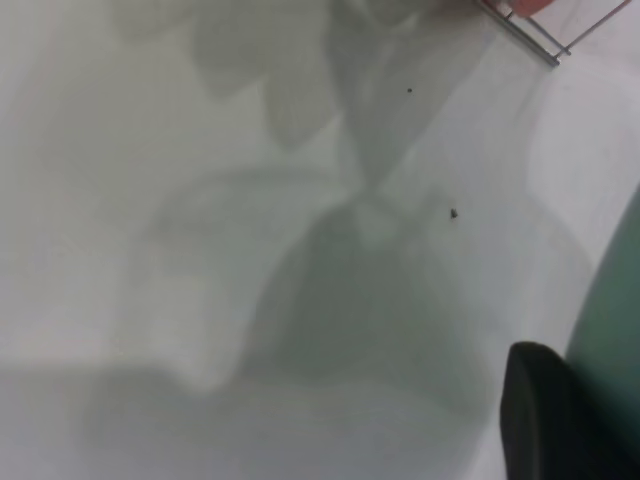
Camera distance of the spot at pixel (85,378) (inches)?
8.8 inches.
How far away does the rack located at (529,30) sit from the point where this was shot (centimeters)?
36.0 centimeters.
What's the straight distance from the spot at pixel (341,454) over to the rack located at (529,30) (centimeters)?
26.3 centimeters.
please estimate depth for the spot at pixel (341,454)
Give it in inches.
10.0 inches.
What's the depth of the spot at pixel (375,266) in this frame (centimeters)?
28.3 centimeters.
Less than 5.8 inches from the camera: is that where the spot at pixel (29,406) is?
No.
